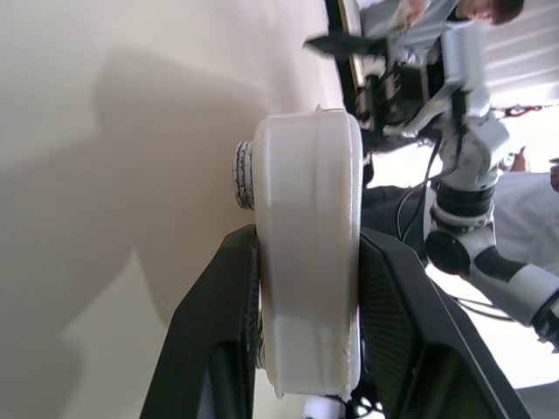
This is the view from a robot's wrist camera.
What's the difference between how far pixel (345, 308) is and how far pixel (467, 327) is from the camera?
~0.025 m
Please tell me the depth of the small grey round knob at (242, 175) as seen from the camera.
~0.098 m
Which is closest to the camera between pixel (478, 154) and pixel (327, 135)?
pixel (327, 135)
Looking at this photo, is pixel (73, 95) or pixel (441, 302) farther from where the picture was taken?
pixel (73, 95)
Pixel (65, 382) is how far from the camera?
~0.077 m
